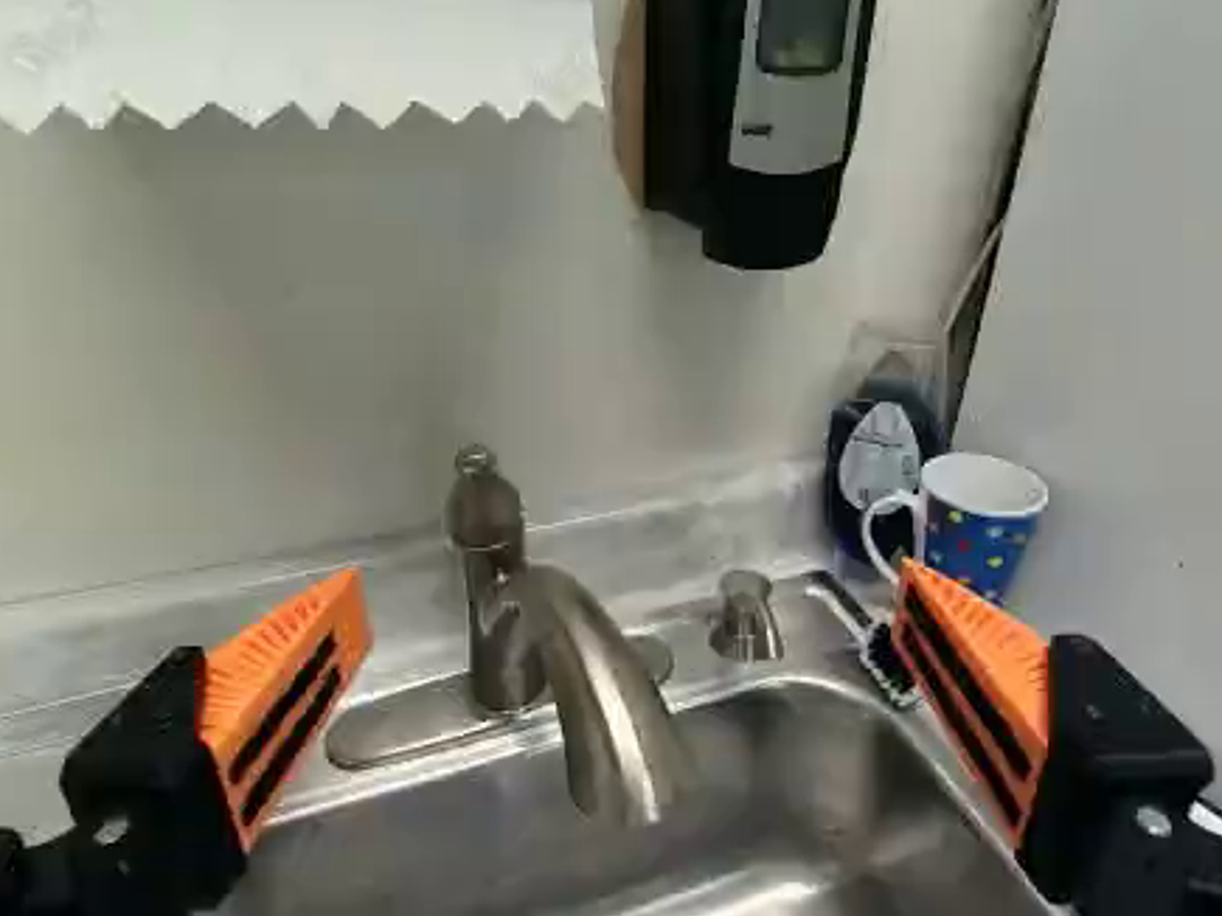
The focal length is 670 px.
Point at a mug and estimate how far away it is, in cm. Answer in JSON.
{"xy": [976, 512], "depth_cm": 48.2}
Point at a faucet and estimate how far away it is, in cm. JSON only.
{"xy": [546, 636], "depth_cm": 30.5}
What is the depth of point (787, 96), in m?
0.388
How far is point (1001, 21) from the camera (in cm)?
50.1
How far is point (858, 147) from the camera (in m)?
0.513
